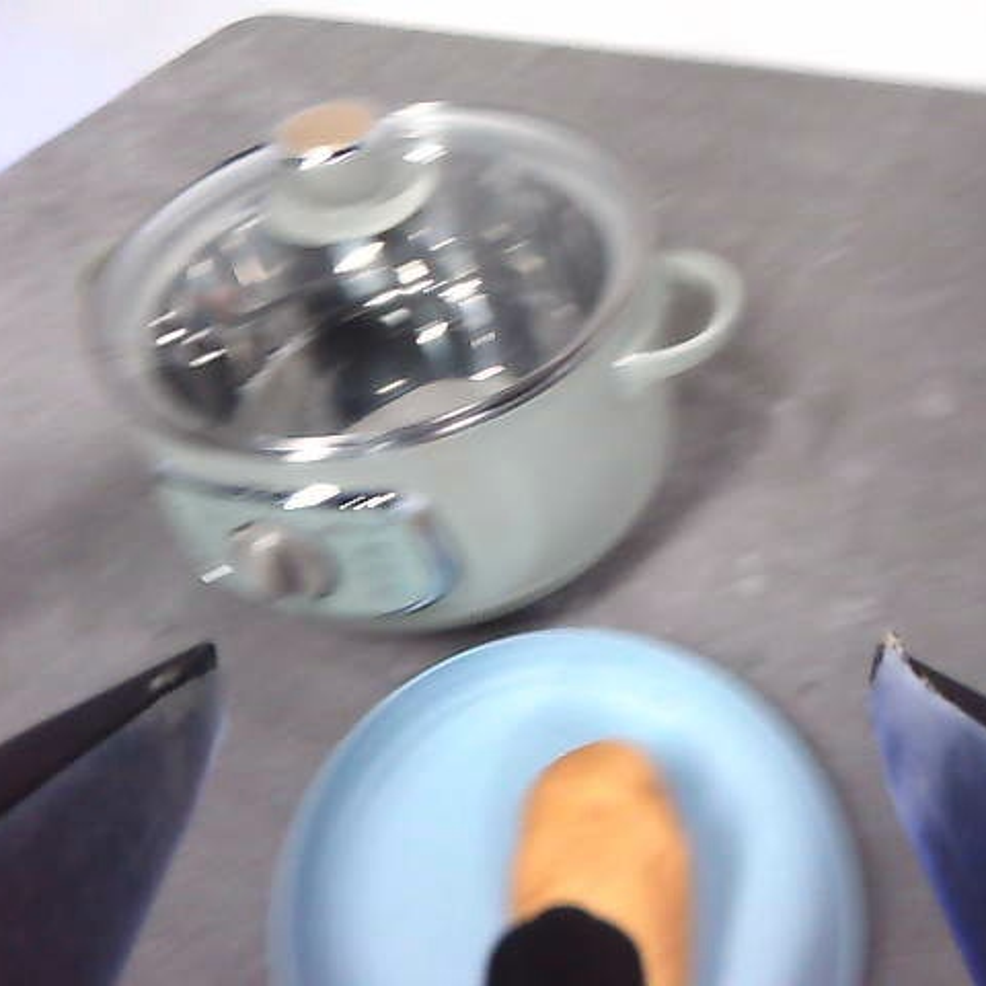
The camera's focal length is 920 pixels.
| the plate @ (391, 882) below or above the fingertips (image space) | Below. |
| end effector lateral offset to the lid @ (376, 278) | Left by 9 centimeters. |
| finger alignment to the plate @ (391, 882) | Left by 6 centimeters, down by 19 centimeters. |
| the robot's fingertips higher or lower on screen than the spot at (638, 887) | Higher. |
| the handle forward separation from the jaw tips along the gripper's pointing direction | 28 centimeters. |
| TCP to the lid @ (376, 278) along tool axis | 38 centimeters. |
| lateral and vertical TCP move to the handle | Right by 6 centimeters, up by 2 centimeters. |
